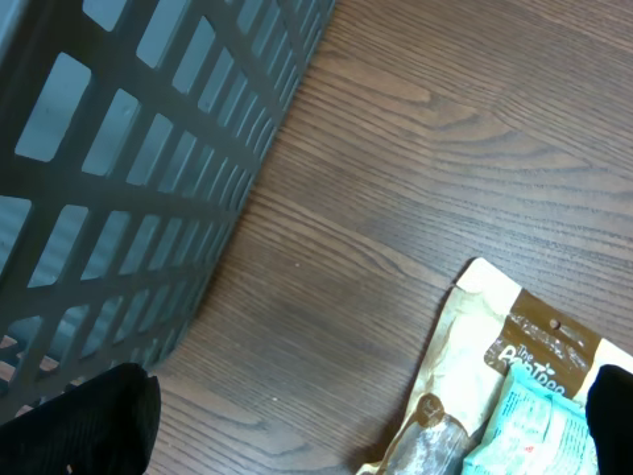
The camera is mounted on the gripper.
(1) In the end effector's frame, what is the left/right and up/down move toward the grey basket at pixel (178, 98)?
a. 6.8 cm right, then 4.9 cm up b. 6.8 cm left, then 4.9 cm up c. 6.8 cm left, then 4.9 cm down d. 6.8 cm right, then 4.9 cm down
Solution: b
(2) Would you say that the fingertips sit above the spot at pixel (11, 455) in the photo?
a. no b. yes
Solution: b
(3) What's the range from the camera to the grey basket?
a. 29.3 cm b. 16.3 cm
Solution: b
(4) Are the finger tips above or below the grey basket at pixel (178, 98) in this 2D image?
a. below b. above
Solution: a
